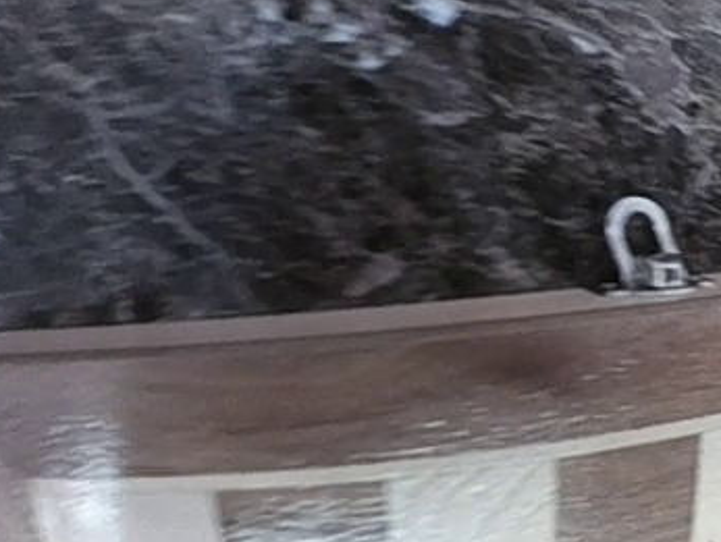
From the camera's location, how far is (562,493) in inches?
4.90

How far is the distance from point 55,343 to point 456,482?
0.260 ft

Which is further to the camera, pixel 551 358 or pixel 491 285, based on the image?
pixel 491 285

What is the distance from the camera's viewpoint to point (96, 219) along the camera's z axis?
137 mm

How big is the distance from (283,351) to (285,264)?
0.026 meters

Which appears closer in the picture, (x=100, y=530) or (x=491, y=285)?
(x=100, y=530)

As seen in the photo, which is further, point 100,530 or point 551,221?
point 551,221

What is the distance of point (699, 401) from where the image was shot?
124 mm

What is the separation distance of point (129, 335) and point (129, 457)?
0.023 m

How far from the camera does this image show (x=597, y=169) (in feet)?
0.466

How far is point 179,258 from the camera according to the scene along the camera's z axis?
13.9 centimetres

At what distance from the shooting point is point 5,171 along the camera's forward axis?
0.440 feet

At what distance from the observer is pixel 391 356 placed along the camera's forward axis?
119mm

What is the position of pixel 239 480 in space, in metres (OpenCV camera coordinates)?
(-0.021, 0.037, 0.120)

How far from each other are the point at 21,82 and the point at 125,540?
0.304 feet

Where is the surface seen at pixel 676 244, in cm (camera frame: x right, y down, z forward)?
(6.9, -0.5, 14.5)

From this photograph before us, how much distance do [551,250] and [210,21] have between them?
83mm

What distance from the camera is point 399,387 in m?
0.120

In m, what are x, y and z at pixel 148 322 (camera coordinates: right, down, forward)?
(-0.043, 0.011, 0.140)

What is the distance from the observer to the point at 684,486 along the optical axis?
0.126 metres

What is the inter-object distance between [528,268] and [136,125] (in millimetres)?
84
